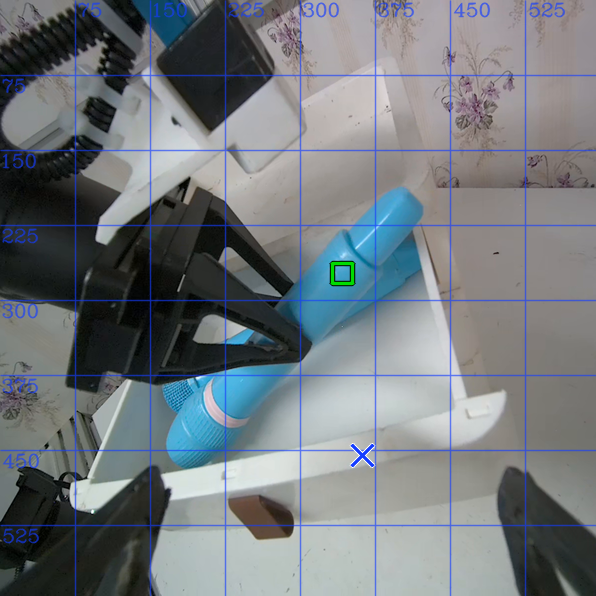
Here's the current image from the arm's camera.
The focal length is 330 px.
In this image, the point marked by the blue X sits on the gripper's right.
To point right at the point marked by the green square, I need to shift 0.7cm right and 2.3cm up.
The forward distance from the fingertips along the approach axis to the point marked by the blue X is 3.9cm.
